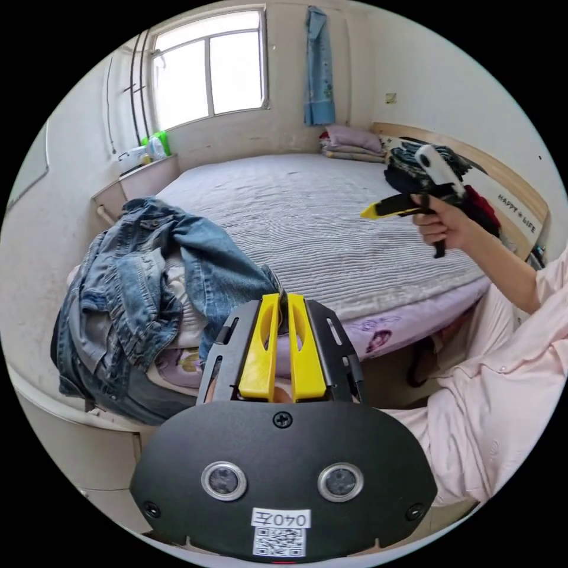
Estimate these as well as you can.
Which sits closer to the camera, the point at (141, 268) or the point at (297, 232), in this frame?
point at (141, 268)
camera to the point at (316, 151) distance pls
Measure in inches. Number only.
65.5
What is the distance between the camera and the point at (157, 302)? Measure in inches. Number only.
9.5
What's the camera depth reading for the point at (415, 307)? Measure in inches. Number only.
11.1
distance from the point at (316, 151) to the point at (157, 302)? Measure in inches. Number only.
92.6
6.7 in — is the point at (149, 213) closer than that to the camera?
nope
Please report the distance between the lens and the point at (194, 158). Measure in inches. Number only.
57.6
